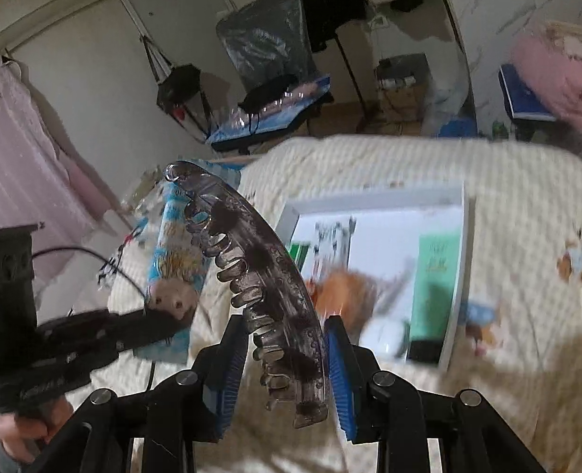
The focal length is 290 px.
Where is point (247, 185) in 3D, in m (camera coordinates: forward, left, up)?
(0.600, 0.090, 0.108)

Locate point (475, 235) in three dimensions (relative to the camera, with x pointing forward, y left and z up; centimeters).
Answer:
(26.3, -19.5, 0.3)

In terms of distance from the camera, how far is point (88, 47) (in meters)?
1.065

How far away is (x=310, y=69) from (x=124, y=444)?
1.326 metres

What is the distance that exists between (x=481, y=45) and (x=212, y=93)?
5.243 ft

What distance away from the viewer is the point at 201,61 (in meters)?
1.620

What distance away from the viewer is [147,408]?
0.061 meters

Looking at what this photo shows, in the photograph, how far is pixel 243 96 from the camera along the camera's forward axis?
1.922 metres

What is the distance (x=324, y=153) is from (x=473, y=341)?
0.367 meters

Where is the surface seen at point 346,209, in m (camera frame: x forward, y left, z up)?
(0.398, -0.077, 0.037)

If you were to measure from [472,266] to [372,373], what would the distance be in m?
0.230

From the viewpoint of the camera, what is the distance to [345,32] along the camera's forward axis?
1523mm

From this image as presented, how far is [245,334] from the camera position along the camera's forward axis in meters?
0.105

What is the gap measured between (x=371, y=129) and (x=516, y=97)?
121.1 centimetres

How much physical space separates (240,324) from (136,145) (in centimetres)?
169.2

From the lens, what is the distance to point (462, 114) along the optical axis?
121.5cm

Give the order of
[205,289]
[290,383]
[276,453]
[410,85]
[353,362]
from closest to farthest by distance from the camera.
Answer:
[353,362]
[290,383]
[276,453]
[205,289]
[410,85]

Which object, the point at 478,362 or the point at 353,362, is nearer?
the point at 353,362

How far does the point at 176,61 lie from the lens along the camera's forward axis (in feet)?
4.901

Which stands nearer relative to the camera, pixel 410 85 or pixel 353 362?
pixel 353 362

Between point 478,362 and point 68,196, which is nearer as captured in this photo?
point 478,362

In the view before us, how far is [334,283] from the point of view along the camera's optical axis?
11.93 inches

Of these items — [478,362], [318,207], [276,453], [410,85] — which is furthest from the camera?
[410,85]
